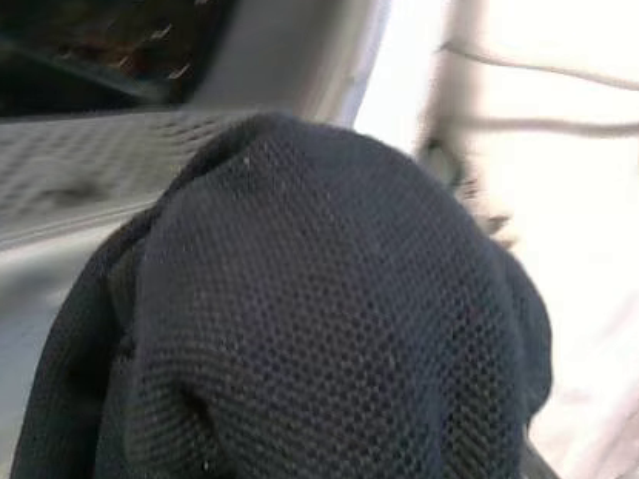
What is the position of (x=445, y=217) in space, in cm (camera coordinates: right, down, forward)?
(1.3, -0.2, 6.7)

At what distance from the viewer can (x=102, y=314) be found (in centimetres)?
9.5

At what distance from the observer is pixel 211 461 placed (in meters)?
0.060

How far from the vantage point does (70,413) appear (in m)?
0.101

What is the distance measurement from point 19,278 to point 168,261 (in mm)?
127

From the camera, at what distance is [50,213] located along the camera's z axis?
193 mm

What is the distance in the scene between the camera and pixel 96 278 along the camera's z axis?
0.327 feet

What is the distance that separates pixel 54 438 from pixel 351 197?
2.83 inches

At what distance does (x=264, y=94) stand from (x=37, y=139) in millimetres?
104

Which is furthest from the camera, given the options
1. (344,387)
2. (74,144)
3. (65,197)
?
(74,144)

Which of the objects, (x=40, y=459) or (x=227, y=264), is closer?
(x=227, y=264)

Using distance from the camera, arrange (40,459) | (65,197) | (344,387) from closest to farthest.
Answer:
(344,387)
(40,459)
(65,197)

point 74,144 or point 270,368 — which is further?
point 74,144

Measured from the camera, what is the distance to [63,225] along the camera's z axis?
0.188 meters

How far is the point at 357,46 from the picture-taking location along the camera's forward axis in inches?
11.01

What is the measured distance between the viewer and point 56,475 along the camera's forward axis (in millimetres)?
102

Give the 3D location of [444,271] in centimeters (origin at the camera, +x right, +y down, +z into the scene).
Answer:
(1.2, 0.3, 6.1)

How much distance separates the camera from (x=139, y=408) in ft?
0.207

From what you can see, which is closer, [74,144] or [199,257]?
[199,257]

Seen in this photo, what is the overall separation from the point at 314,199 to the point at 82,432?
6.6cm

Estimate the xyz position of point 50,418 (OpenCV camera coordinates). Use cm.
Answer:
(-4.6, 3.0, 10.3)
